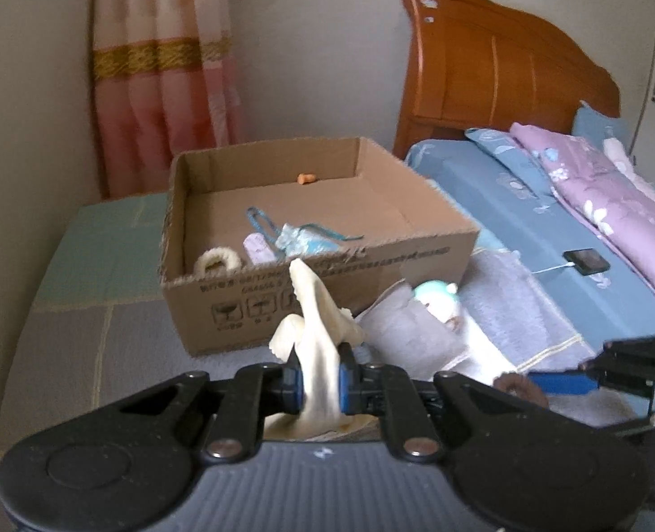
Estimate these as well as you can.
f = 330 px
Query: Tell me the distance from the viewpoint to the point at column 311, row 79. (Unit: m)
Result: 1.019 meters or so.
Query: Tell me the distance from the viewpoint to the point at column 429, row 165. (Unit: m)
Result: 1.014 meters or so.
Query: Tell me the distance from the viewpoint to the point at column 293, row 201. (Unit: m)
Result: 0.408 meters or so.
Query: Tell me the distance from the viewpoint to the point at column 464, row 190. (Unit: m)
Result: 0.878 meters or so.
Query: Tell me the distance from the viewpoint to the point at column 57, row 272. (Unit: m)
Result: 0.287 meters or so.
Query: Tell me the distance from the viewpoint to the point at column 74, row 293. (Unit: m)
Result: 0.269 meters or so.
